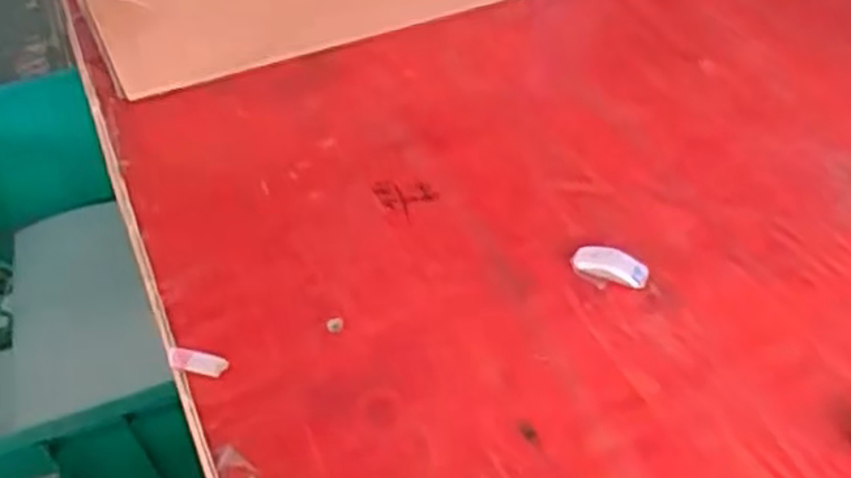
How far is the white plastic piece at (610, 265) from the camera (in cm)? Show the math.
Edges: (572, 254), (649, 276)
Physical size ≈ 4.9 cm
Size in pixels = √((649 - 572)² + (276 - 254)²) = 80 px
Focal length ≈ 910 px
Distance = focal length × physical size / size in pixels = 910 × 4.9 / 80 = 55.7 cm
